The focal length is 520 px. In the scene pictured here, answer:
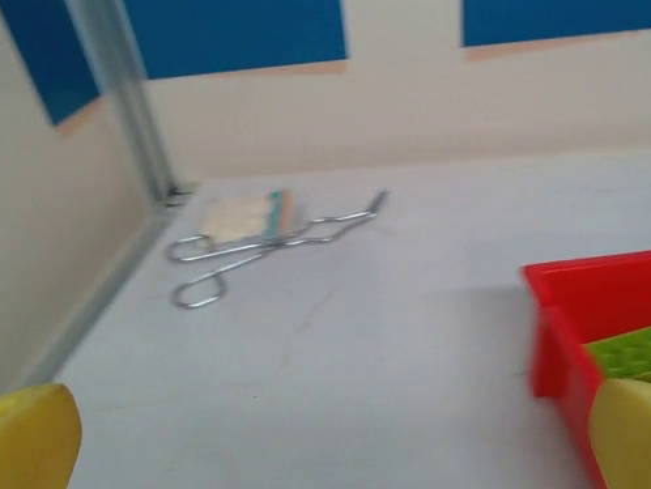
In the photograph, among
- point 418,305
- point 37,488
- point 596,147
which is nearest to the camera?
point 37,488

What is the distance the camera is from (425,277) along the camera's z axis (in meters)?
0.44

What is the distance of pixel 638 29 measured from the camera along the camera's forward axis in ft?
1.67

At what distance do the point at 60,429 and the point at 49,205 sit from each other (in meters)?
0.47

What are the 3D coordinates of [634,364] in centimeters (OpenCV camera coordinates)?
(18.0, 7.0, 30.1)

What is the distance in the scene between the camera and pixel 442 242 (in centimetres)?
47.4

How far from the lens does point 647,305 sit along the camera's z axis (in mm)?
308

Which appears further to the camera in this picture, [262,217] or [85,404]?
[262,217]

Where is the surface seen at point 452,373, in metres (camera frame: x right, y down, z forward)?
(0.086, 0.087, 0.351)

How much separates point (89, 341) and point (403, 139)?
15.78 inches

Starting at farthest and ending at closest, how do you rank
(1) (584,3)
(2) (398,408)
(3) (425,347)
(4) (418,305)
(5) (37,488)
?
1. (1) (584,3)
2. (4) (418,305)
3. (3) (425,347)
4. (2) (398,408)
5. (5) (37,488)

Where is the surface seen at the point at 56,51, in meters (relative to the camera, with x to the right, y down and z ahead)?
(-0.272, -0.195, 0.506)

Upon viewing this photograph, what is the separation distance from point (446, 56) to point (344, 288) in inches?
11.43

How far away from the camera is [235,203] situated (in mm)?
573

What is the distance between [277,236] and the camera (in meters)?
0.52

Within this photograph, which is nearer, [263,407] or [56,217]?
[263,407]

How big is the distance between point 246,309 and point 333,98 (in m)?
0.29

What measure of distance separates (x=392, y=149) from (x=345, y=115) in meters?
0.07

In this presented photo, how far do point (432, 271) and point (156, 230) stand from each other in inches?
13.49

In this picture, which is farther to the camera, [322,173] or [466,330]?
[322,173]

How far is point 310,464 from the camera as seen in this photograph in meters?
0.31

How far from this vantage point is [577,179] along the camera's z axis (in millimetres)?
529

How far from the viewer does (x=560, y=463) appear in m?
0.29
